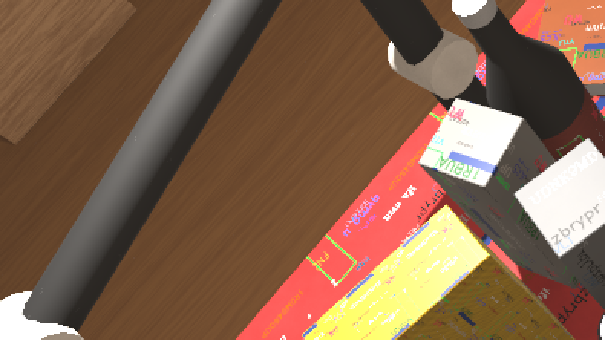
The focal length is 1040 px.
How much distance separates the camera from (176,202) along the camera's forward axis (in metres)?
2.371

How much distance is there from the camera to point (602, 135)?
895 mm

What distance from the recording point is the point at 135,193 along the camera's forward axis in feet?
2.697

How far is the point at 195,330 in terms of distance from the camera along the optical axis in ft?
7.068

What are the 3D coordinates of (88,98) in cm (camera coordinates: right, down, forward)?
(-54.2, -18.1, 274.6)

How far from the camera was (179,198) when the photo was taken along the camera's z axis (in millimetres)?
2373

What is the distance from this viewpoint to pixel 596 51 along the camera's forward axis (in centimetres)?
103.2

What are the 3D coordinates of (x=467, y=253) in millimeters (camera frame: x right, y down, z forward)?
(125, 64, 780)

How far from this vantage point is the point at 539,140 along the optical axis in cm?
83.5

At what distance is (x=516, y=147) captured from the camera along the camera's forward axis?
81.5 centimetres

